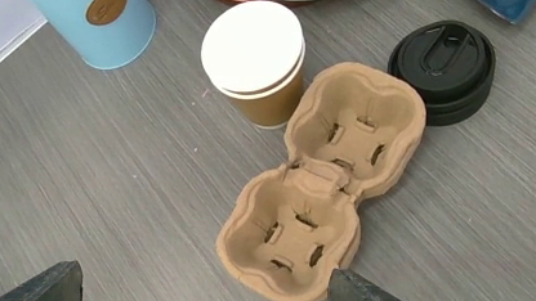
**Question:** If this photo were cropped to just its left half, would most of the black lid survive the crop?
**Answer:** no

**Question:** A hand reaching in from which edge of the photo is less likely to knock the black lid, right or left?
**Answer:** left

